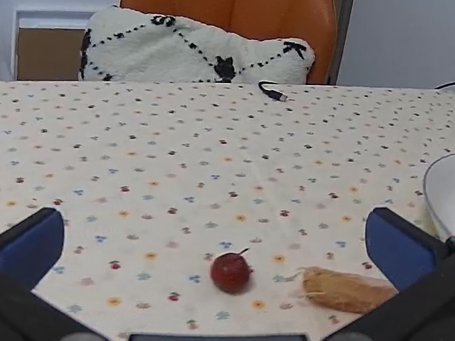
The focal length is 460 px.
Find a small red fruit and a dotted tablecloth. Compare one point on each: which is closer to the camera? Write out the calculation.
Small red fruit: at (229, 272), depth ≈ 27.2 cm
Dotted tablecloth: at (161, 160), depth ≈ 41.4 cm
Depths: 27.2 < 41.4
Closer: small red fruit
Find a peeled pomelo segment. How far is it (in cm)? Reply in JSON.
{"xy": [345, 290], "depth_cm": 25.3}
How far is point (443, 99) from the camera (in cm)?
63.7
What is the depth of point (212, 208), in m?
0.358
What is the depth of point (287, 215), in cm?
35.8
